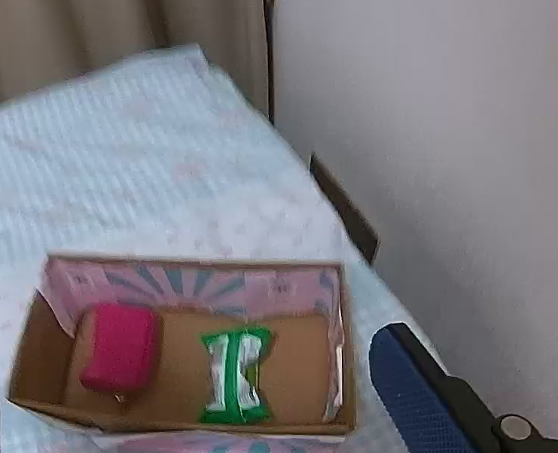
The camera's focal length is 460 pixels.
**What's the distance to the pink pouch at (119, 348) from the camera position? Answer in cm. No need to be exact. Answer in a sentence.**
In this image, the depth of the pink pouch at (119, 348) is roughly 45 centimeters.

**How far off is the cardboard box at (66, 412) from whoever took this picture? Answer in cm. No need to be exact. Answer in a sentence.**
From the viewpoint of this photo, the cardboard box at (66, 412) is 35 centimeters away.

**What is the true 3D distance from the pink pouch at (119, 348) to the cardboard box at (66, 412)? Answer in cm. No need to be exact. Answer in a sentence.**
The distance of the pink pouch at (119, 348) from the cardboard box at (66, 412) is about 11 centimeters.

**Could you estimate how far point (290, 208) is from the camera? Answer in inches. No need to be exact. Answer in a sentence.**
Relative to the camera, point (290, 208) sits at a depth of 25 inches.

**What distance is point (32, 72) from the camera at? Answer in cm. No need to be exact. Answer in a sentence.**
From the lens, point (32, 72) is about 79 centimeters away.

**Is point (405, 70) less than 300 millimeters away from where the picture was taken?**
no

